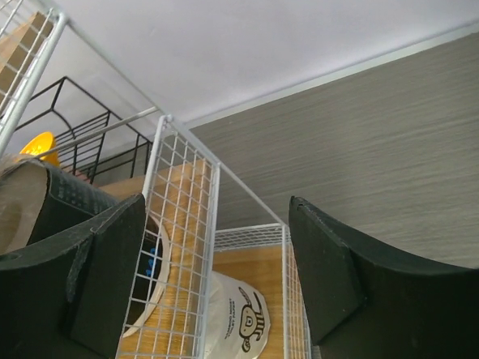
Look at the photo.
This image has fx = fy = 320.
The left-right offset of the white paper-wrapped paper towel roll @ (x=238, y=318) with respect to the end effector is 23mm right.
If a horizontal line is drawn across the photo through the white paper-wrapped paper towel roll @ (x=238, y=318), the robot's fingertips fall above it.
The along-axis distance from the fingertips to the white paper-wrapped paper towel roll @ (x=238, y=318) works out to 11mm.
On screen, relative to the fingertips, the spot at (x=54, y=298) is lower.
